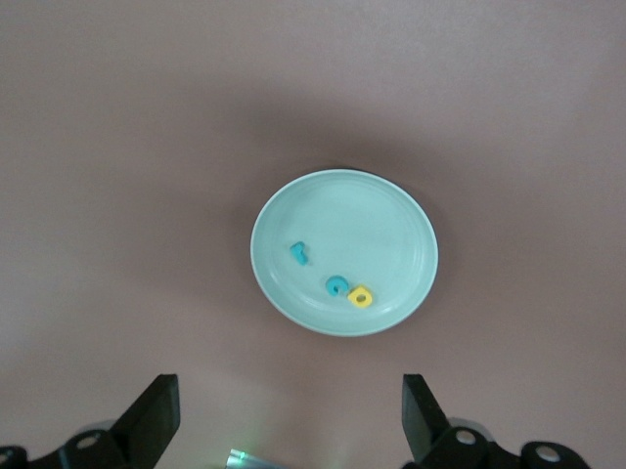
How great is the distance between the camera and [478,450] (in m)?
0.10

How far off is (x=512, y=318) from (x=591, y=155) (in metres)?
0.19

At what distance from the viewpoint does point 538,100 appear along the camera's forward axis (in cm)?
33.4

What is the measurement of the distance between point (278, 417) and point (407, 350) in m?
0.23

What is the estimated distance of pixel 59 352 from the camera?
56.4 cm

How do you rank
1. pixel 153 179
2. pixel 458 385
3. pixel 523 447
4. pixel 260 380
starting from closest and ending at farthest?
pixel 523 447
pixel 153 179
pixel 458 385
pixel 260 380

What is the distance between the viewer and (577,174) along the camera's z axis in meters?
0.36

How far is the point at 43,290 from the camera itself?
513 mm

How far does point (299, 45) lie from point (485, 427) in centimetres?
52.5

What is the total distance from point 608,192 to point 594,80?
0.11 m

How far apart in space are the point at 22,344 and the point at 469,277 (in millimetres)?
640

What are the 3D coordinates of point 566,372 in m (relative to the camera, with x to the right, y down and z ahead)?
(0.304, 0.162, 0.455)

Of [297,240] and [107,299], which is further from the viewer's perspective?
[107,299]

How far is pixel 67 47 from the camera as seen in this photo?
0.37m

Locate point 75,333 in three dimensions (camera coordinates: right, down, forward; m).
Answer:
(-0.346, 0.137, 0.541)

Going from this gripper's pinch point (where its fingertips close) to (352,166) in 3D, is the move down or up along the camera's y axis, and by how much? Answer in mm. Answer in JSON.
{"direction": "up", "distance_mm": 135}

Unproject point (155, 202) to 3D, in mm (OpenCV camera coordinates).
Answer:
(-184, -41, 431)

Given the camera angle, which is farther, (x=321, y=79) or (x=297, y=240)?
(x=297, y=240)

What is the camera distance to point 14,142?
0.42m

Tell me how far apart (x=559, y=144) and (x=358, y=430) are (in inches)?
17.64

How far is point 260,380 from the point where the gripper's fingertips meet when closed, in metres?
0.40

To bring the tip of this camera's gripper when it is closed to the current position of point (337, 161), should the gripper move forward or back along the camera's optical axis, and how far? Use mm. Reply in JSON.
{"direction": "forward", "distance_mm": 218}

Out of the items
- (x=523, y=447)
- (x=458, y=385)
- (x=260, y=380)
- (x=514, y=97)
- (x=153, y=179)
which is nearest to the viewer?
(x=523, y=447)

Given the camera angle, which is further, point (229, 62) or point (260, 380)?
point (260, 380)

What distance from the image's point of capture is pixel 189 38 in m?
0.35

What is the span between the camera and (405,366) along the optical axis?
0.48 metres

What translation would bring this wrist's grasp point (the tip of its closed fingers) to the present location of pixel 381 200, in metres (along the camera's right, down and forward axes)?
(0.078, -0.101, 0.226)
